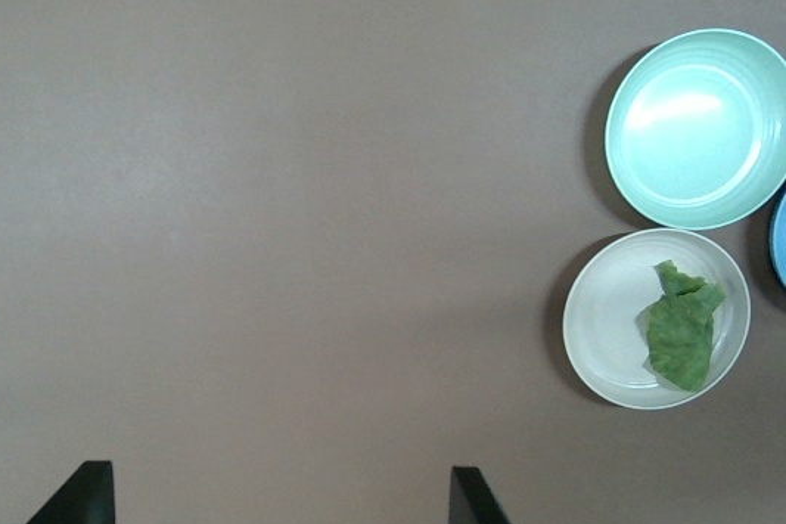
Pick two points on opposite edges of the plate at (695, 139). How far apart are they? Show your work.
Actual size ≈ 19.8 cm
Edges: (695, 31), (695, 229)
Size in the image = 229 - 31 = 198 px
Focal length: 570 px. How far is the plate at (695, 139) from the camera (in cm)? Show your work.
Distance = focal length * actual size / size in the image = 570 * 19.8 / 198 = 57.0 cm
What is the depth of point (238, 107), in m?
0.601
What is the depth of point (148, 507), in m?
0.669
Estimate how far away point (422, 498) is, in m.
0.663
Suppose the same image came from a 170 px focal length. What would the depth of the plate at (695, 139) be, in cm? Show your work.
Distance = focal length * actual size / size in the image = 170 * 19.8 / 198 = 17.0 cm
